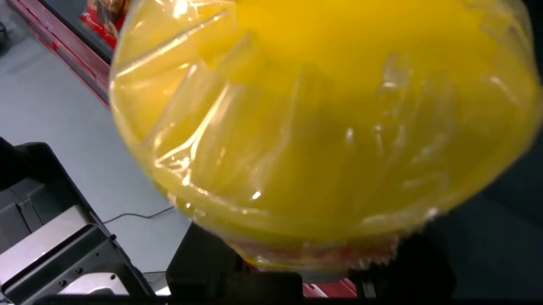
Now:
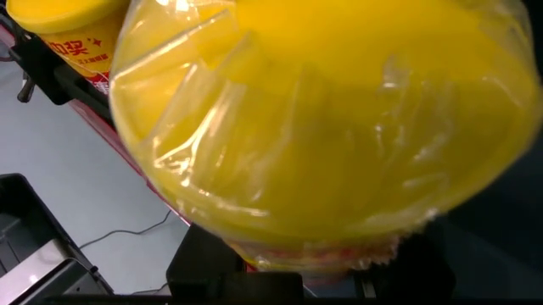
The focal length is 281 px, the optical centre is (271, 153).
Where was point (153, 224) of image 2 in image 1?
[164, 208]
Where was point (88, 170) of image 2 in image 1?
[102, 153]
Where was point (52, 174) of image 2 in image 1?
[66, 155]
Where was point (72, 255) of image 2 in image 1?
[93, 221]
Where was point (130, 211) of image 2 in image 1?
[141, 194]
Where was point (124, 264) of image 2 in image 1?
[133, 246]
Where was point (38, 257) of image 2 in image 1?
[61, 220]
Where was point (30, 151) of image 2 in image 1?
[46, 132]
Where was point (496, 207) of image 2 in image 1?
[528, 180]
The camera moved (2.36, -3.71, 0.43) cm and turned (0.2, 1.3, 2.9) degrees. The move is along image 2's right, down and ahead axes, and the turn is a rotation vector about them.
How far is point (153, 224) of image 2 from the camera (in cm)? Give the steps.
Match in image 1: (164, 208)
Lens distortion: small
Corrected for the turn = (164, 208) rotated by (-0.2, -1.3, -2.9) degrees = (160, 215)
Parallax in y = 215 − 224 = -9 px, too small to triangulate
Depth ≈ 122.4 cm
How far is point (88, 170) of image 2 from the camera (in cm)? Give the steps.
Match in image 1: (102, 153)
Lens distortion: small
Corrected for the turn = (102, 153) rotated by (-0.2, -1.3, -2.9) degrees = (93, 163)
Parallax in y = 163 − 170 = -7 px, too small to triangulate
Depth ≈ 140.5 cm
